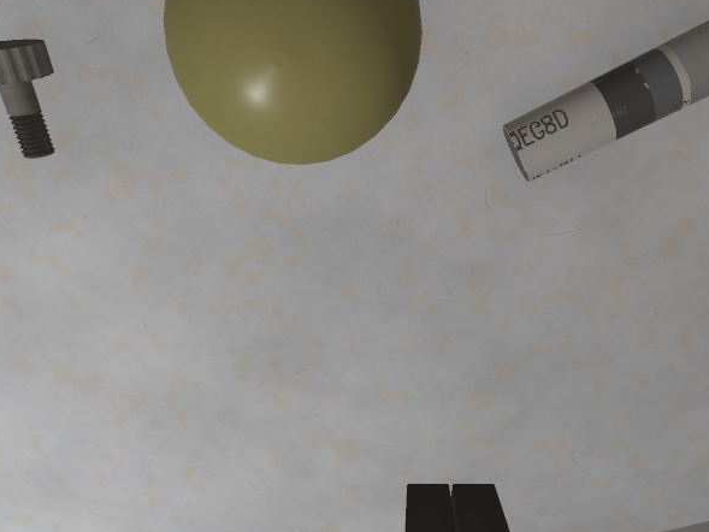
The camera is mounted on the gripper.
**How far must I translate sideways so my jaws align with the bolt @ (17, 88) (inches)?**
5.0 in to the left or so.

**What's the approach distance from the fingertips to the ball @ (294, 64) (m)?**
Still 0.053 m.

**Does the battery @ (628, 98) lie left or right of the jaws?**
Right, I think.

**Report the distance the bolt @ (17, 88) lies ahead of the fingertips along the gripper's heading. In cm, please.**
That'd be 10.2 cm.

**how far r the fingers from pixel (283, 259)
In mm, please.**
Around 128 mm to pixel (283, 259).

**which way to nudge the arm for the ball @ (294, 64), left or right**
Left.

